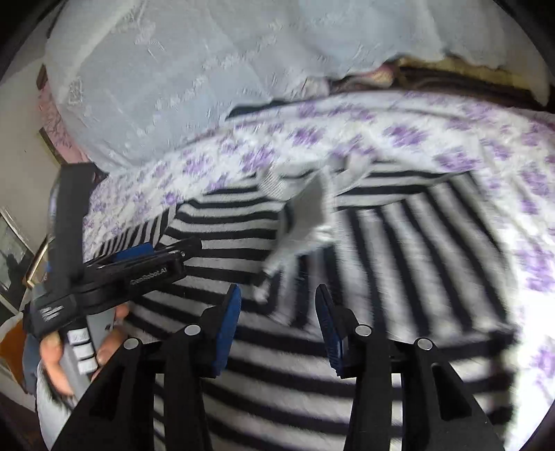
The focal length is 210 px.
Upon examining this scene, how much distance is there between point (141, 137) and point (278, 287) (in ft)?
2.674

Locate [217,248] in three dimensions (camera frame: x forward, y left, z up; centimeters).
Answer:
(24.2, 7.1, -1.5)

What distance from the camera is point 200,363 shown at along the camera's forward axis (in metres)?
0.063

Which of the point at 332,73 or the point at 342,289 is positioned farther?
the point at 332,73

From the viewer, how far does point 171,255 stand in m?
0.143

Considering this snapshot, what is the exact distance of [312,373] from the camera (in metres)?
0.121

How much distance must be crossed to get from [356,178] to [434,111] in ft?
0.642

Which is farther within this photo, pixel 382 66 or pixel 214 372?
pixel 382 66

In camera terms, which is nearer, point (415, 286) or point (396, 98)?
point (415, 286)

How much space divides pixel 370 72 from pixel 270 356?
1.773ft

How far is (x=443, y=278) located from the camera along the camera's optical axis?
0.407 feet

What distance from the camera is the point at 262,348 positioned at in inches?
5.71

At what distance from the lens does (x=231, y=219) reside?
272 millimetres

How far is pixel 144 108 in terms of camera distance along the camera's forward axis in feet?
1.739

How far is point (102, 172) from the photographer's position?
0.844 meters

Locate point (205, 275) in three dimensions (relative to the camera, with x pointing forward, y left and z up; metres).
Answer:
(0.219, 0.079, -0.042)

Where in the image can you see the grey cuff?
(305, 222)

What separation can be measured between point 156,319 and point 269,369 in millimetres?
147
